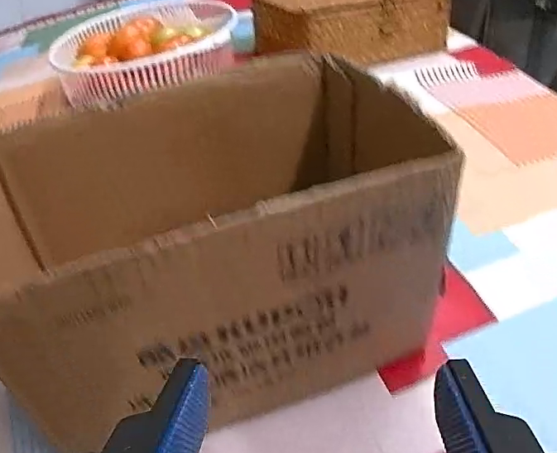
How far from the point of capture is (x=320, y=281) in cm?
22.9

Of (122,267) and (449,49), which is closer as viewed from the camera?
(122,267)

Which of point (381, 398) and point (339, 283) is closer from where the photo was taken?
point (339, 283)

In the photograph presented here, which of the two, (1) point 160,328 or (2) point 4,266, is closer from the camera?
(1) point 160,328

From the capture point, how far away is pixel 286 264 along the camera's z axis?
0.701 ft

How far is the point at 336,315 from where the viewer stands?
0.249 meters

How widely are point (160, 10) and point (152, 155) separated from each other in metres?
0.524

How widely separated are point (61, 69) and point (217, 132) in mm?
351

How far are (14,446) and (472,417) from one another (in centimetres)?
30.5

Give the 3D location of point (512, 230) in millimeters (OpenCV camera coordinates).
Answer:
(197, 3, 398)

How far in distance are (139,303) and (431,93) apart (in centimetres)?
49.9

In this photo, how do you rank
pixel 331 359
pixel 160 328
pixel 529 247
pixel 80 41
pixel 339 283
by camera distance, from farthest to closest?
pixel 80 41
pixel 529 247
pixel 331 359
pixel 339 283
pixel 160 328

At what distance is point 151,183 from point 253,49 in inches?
18.20

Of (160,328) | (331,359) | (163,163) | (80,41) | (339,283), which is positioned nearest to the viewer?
(160,328)

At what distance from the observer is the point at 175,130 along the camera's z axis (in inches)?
12.44

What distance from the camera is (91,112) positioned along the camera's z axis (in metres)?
0.289

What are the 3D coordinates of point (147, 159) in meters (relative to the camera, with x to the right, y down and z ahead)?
(-0.085, -0.043, 0.321)

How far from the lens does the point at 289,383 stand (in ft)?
0.903

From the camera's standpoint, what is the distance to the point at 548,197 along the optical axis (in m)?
0.427

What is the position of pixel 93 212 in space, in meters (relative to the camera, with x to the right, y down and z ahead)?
(-0.125, -0.010, 0.328)

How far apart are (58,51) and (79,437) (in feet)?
1.829

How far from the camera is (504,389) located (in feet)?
0.944

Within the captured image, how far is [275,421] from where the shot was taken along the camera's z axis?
289 millimetres
